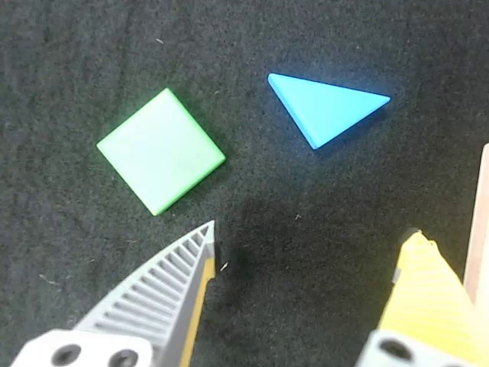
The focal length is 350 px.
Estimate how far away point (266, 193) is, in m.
0.141
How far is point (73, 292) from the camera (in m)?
0.140
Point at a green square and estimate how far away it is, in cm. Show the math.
Pixel: (161, 150)
Edge pixels: (131, 116), (191, 188)
Size in pixels = √((191 − 131)² + (188 − 116)²) = 94 px
True size ≈ 3.6 cm
Distance = focal length × true size / size in pixels = 350 × 3.6 / 94 = 13.4 cm
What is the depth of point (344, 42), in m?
0.143
